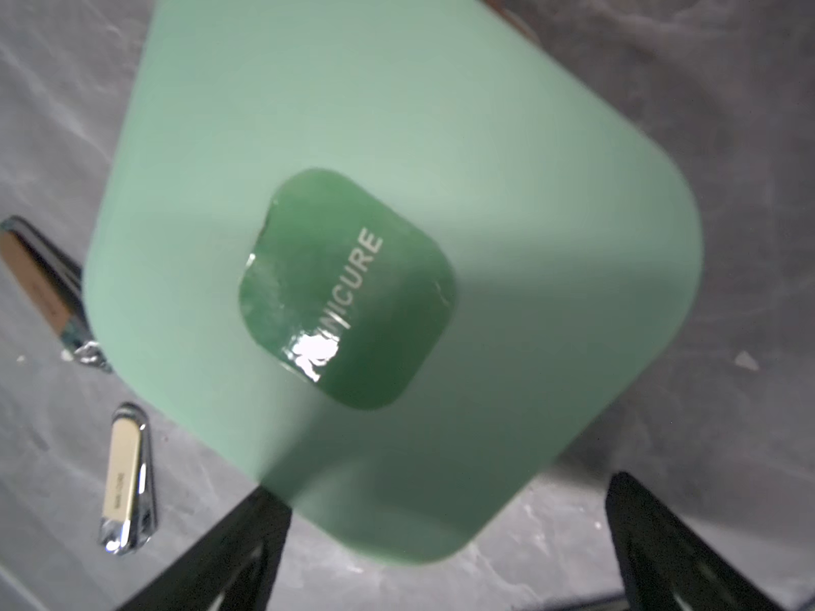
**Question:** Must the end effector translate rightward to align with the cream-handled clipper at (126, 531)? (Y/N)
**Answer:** N

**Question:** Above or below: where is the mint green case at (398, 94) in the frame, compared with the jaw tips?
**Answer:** above

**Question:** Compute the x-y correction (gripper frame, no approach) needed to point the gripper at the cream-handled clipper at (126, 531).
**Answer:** left 115 millimeters, down 41 millimeters

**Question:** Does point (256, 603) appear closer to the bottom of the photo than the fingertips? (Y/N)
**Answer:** Y

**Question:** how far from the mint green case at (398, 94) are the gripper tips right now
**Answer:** 91 millimeters

